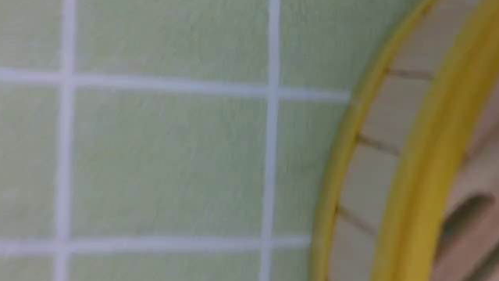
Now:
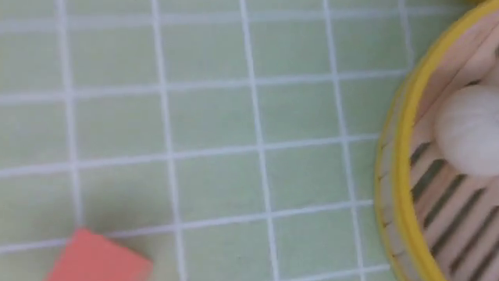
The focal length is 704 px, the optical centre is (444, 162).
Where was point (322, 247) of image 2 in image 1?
out of view
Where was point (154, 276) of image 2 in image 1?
out of view
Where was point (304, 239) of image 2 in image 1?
out of view
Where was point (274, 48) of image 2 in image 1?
out of view
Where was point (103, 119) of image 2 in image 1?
out of view
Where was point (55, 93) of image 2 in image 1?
out of view
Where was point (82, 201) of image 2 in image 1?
out of view
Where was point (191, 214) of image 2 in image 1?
out of view
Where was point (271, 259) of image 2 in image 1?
out of view
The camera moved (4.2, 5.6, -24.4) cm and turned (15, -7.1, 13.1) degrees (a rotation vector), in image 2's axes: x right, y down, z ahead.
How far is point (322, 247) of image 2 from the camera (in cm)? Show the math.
Same point in image 1: out of view, so can't triangulate
Depth by eye ≈ 42.3 cm
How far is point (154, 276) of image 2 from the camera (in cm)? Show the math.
Same point in image 1: out of view, so can't triangulate
Depth by eye ≈ 39.4 cm
